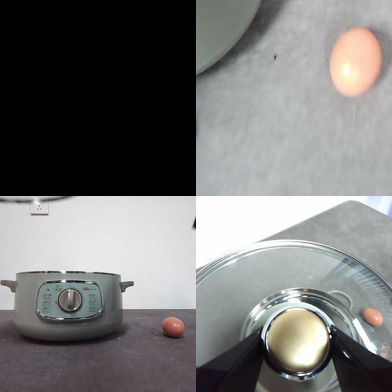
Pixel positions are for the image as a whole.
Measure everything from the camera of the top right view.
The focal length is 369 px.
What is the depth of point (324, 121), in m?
0.328
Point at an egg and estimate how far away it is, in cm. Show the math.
Location: (354, 62)
Edge pixels: (355, 28), (355, 96)
Size in the image = 96 - 28 = 68 px
Real size: about 5.8 cm
Distance from the camera = focal length * real size / size in the image = 369 * 5.8 / 68 = 31.5 cm
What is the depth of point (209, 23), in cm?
30.6
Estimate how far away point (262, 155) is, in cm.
33.2
